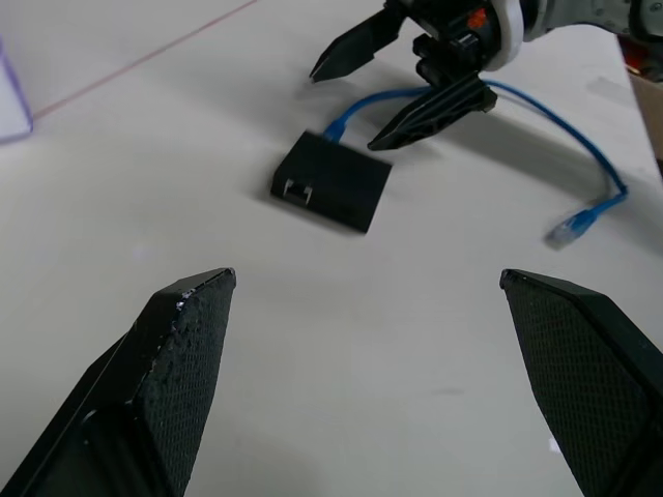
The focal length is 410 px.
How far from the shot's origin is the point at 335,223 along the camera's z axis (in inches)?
8.66

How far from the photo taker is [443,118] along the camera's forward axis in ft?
0.791

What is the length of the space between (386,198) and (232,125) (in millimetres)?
104

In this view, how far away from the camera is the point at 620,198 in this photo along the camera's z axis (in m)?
0.298

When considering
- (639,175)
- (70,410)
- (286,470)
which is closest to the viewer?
(70,410)

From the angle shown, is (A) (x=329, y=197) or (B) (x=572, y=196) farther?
(B) (x=572, y=196)

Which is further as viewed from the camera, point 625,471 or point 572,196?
point 572,196

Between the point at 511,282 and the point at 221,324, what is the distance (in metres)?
0.068

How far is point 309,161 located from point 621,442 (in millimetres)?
186

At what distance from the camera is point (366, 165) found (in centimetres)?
22.8

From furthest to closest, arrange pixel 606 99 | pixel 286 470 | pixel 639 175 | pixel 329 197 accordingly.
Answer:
pixel 606 99 → pixel 639 175 → pixel 329 197 → pixel 286 470

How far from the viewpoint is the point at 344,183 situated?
0.216m

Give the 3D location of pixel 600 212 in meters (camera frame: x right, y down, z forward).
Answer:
(0.188, -0.026, 0.283)

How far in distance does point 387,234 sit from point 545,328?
0.470 feet

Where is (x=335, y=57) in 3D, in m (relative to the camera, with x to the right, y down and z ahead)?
(0.002, -0.134, 0.281)

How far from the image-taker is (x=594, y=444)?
6.7 centimetres

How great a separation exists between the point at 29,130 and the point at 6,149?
0.051 feet

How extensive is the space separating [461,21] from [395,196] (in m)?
0.108

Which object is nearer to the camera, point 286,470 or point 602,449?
point 602,449

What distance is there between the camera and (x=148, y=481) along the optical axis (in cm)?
6.0

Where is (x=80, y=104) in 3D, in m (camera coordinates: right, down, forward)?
(-0.144, -0.084, 0.231)

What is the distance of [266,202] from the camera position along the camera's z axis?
219mm

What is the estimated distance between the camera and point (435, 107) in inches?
9.20
